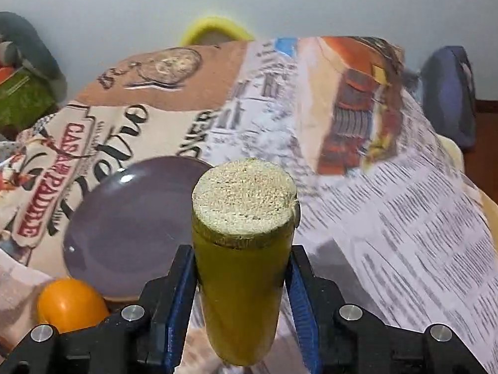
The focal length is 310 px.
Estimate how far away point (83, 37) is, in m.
1.308
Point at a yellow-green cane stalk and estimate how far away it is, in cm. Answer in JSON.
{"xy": [242, 264], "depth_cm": 9.2}
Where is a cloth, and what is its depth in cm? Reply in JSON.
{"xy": [396, 209], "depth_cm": 27.8}
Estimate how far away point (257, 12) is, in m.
1.188
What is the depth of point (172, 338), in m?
0.070
